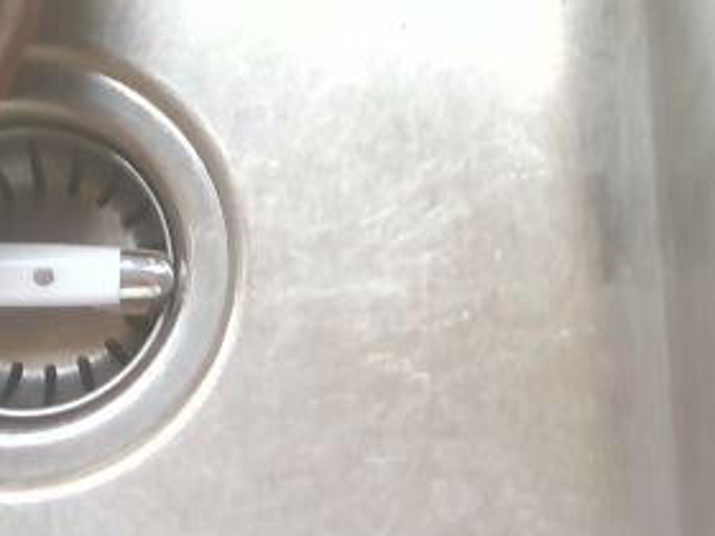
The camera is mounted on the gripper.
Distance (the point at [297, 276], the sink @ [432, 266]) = 0.035 metres.
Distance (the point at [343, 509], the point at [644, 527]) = 0.076 metres.
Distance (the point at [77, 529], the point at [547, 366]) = 0.126 metres.
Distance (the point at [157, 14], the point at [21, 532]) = 0.136 metres.
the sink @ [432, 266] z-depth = 0.397 metres.
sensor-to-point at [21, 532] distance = 0.396 metres.
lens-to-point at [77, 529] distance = 0.396 metres.
